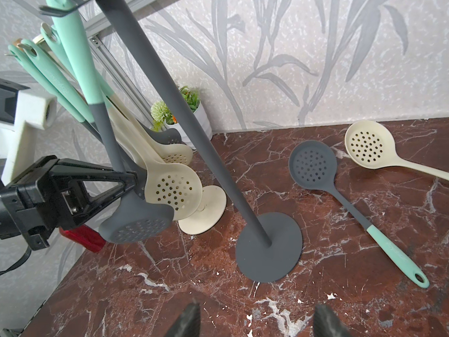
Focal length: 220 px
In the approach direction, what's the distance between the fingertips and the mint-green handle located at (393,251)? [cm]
Roughly 20.6 cm.
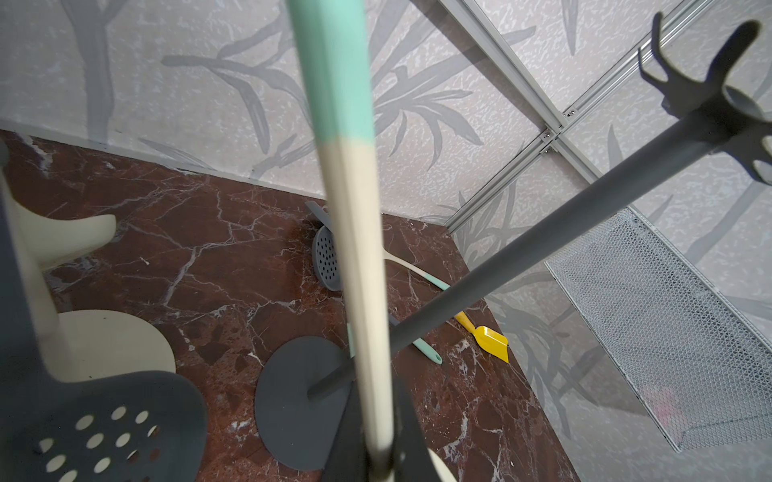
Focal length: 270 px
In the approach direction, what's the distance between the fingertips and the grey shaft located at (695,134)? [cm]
Roughly 6.5 cm.
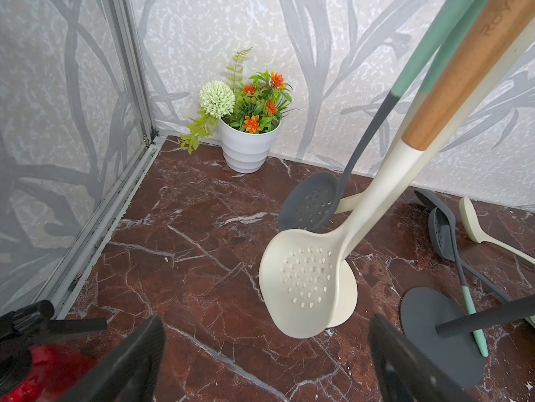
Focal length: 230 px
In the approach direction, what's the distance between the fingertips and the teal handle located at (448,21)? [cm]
Roughly 9.7 cm.
